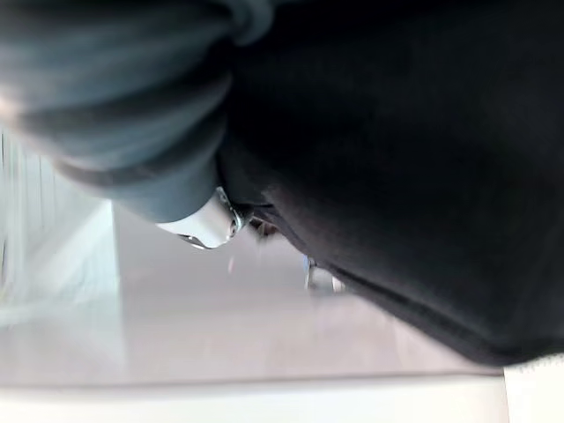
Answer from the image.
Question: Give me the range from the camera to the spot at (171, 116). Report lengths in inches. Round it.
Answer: 2 inches.

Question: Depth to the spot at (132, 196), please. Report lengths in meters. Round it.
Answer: 0.07 meters.

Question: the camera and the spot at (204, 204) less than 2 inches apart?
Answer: No.

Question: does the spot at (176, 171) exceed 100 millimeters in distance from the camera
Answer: No.

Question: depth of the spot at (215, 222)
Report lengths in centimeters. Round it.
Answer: 9 centimeters.

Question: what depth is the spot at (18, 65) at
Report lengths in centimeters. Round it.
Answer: 4 centimeters.

